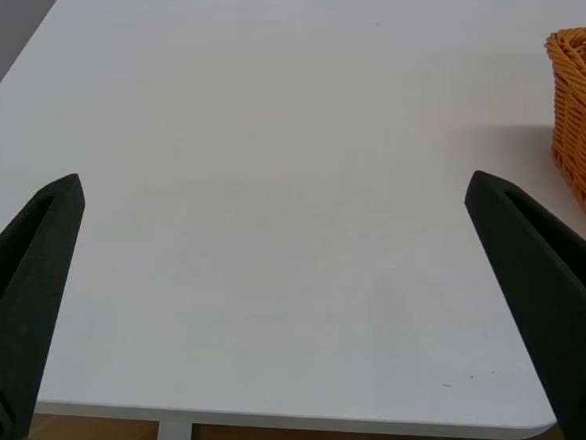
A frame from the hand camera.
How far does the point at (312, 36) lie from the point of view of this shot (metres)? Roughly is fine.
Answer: About 0.55 m.
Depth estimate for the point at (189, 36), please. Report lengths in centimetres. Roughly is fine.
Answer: Its depth is about 53 cm.
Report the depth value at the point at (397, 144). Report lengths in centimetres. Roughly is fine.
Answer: The depth is 44 cm.
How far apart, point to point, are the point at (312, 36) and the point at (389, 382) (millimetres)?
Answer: Just about 392 mm.
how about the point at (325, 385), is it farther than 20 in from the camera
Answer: nope
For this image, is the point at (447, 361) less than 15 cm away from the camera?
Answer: nope
